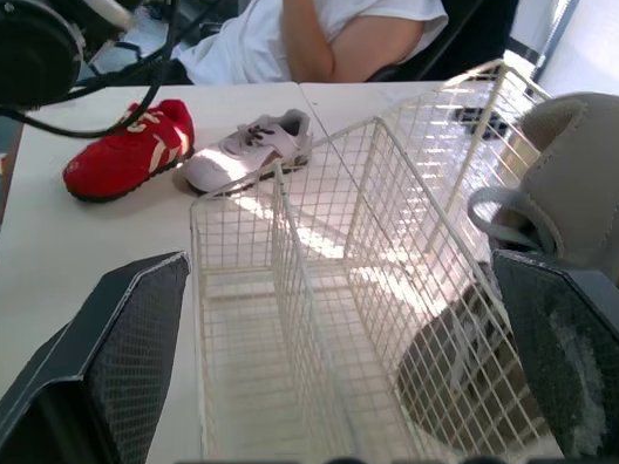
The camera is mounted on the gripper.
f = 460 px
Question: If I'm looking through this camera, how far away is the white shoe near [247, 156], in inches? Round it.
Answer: About 20 inches.

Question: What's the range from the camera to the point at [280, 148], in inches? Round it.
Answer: About 20 inches.

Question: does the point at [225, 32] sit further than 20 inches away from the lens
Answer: Yes.

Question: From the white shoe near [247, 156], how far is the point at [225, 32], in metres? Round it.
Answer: About 0.63 metres.

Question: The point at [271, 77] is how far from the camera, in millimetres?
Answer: About 986 millimetres.

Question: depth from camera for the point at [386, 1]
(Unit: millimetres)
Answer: About 907 millimetres.

